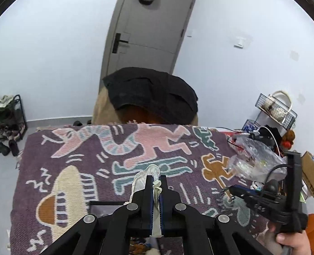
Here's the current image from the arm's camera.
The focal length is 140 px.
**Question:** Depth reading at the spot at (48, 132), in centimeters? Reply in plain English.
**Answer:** I'd say 31.5 centimetres.

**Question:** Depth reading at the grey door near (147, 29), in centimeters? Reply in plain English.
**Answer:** I'd say 128.0 centimetres.

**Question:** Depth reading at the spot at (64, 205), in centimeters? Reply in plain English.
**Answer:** I'd say 19.8 centimetres.

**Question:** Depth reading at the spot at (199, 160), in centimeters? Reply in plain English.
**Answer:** I'd say 43.0 centimetres.

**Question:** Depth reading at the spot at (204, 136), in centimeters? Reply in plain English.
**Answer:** I'd say 54.3 centimetres.

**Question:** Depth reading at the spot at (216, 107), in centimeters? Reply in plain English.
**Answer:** I'd say 115.5 centimetres.

